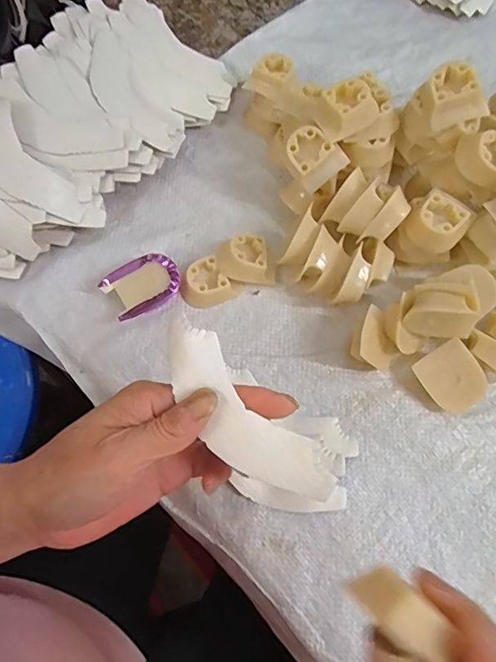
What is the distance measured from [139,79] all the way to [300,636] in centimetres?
42.3

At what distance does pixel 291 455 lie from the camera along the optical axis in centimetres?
23.2

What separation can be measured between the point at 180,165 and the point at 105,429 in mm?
264

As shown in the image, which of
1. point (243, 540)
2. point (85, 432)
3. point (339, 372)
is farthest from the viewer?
point (339, 372)

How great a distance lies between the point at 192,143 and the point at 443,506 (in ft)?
1.159

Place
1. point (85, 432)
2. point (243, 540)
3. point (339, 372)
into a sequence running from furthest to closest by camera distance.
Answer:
1. point (339, 372)
2. point (243, 540)
3. point (85, 432)

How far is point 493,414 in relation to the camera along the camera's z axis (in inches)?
13.51

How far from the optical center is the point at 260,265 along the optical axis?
0.354m

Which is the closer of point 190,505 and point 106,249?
point 190,505

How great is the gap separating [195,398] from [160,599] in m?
0.369

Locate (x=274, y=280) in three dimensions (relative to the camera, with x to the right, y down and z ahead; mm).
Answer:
(21, -41, 370)

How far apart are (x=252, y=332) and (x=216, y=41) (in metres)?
0.304

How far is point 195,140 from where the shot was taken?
1.349 ft

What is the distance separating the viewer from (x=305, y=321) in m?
0.363

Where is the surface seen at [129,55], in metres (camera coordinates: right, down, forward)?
(-0.098, -0.228, 0.380)

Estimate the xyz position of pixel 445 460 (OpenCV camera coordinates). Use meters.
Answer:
(0.141, 0.092, 0.334)

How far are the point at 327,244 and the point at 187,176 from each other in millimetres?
146

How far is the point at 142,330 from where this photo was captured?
0.354 metres

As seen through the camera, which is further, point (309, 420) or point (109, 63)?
point (109, 63)

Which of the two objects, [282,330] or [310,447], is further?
[282,330]

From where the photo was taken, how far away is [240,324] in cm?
36.2

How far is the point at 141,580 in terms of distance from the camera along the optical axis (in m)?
0.501

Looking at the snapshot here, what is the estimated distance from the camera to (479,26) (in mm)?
467
